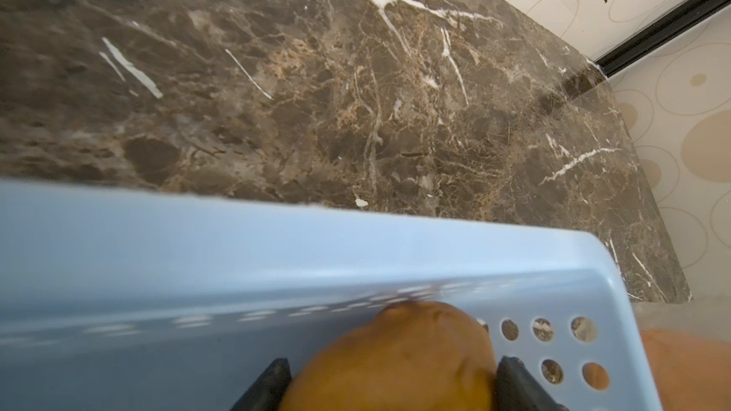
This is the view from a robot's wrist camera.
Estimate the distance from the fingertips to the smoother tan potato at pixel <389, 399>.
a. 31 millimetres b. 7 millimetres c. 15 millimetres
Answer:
a
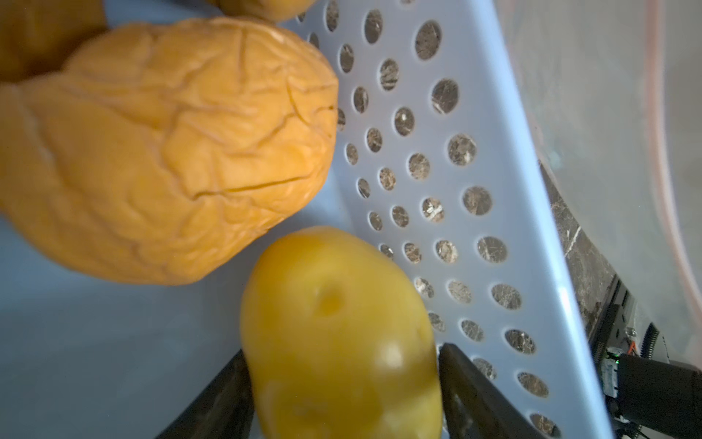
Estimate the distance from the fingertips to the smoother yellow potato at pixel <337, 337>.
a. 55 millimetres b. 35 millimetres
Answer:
b
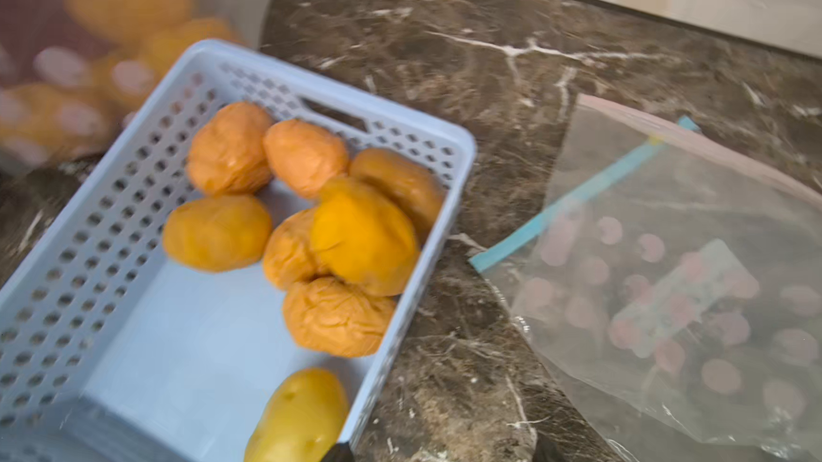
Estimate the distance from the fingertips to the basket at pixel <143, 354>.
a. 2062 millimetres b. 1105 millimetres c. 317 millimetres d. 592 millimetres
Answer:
c
